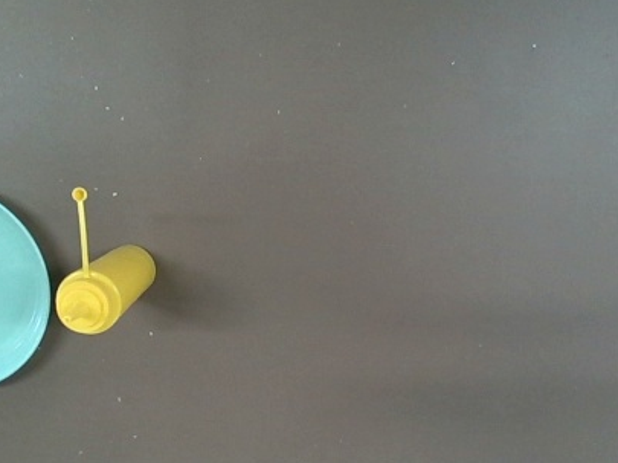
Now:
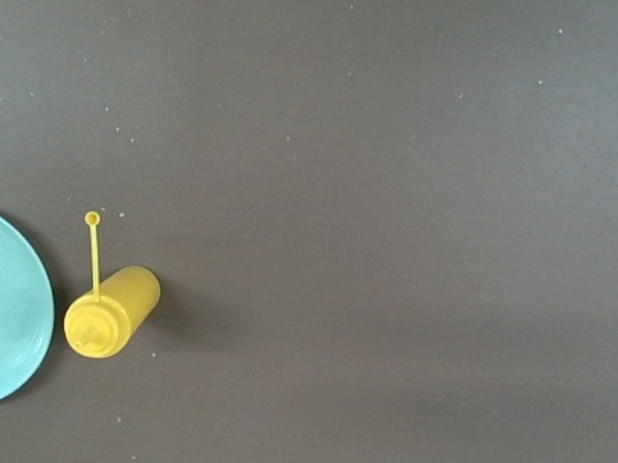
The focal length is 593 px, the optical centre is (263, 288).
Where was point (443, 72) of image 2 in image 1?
[434, 39]
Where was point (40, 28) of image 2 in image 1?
[27, 8]
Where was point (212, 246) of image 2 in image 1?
[206, 223]
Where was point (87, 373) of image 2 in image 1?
[86, 353]
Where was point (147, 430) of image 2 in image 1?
[147, 409]
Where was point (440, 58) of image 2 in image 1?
[430, 25]
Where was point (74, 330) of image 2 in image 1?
[64, 306]
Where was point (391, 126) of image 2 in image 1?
[382, 95]
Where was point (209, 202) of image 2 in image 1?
[201, 178]
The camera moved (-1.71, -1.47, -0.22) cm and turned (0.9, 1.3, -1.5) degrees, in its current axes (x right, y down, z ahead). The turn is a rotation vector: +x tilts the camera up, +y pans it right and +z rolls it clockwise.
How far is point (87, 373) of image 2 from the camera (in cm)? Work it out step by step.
Match in image 1: (86, 353)
Lens distortion: small
Without the rotation = (86, 353) rotated by (-0.9, -1.3, 1.5) degrees = (69, 358)
Shift in x = 69 - 87 = -18 px
Pixels from centre = 69 - 263 = -194 px
Depth = (focal length × move right - pixels from centre × move ahead) / shift = (593 × (-1.71) - (-194) × (-0.22)) / (-18) = (-1014.03 - 42.68) / (-18) = -1056.71 / (-18) = 58.7 cm
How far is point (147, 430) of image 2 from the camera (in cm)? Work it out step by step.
Match in image 1: (147, 409)
Lens distortion: small
Without the rotation = (147, 409) rotated by (-0.9, -1.3, 1.5) degrees = (129, 416)
Shift in x = 129 - 147 = -18 px
Pixels from centre = 129 - 263 = -134 px
Depth = (focal length × move right - pixels from centre × move ahead) / shift = (593 × (-1.71) - (-134) × (-0.22)) / (-18) = (-1014.03 - 29.48) / (-18) = -1043.51 / (-18) = 58.0 cm
